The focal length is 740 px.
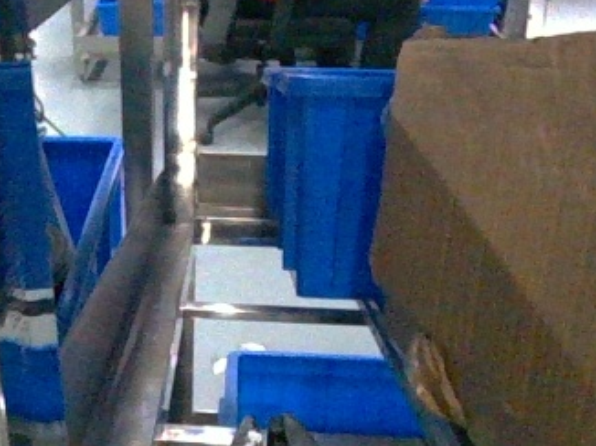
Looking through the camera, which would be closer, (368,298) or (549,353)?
(549,353)

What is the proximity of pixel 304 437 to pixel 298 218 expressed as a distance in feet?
1.665

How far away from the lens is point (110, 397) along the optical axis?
1.451ft

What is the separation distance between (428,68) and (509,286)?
160mm

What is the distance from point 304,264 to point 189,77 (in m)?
0.349

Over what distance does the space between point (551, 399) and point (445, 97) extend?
0.183 metres

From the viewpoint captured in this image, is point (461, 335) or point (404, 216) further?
point (404, 216)

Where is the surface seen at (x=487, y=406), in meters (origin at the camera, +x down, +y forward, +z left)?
(0.088, 0.361, -0.090)

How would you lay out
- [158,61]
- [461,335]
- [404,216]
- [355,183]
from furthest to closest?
[158,61] > [355,183] > [404,216] > [461,335]

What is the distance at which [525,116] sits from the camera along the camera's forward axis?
0.331m

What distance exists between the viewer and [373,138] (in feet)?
1.853

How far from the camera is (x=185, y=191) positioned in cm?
90.4

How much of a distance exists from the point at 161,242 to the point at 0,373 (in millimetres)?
699

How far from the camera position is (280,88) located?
583 millimetres

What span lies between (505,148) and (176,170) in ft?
1.988

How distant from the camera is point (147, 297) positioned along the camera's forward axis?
62.8cm

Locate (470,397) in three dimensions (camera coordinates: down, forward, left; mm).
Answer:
(89, 382, -87)

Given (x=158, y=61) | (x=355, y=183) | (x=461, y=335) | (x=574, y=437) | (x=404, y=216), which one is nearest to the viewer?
(x=574, y=437)

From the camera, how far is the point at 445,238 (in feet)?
1.366

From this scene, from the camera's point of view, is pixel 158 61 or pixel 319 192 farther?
pixel 158 61

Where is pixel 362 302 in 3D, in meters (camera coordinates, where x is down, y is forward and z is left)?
(0.066, 0.620, -0.053)

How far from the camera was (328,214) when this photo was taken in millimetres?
588

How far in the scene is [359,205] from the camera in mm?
585
